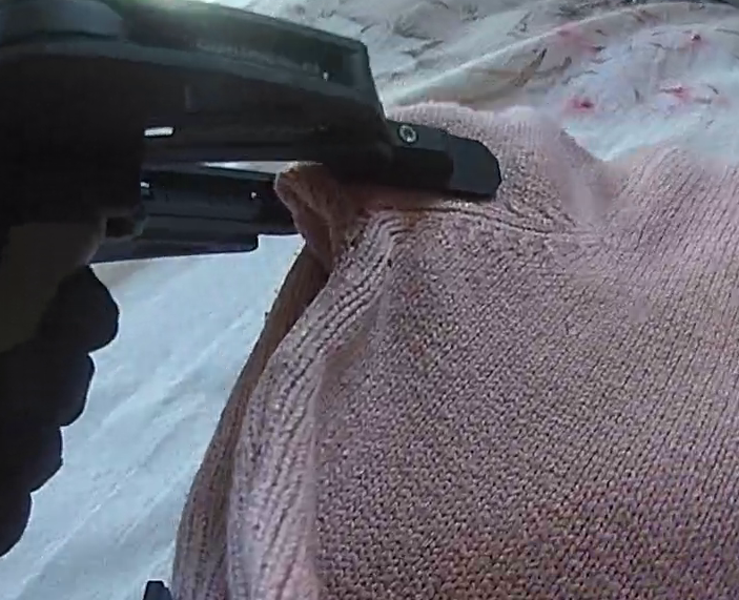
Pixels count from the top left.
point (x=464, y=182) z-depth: 0.183 m
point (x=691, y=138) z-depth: 0.332 m
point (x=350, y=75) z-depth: 0.125 m
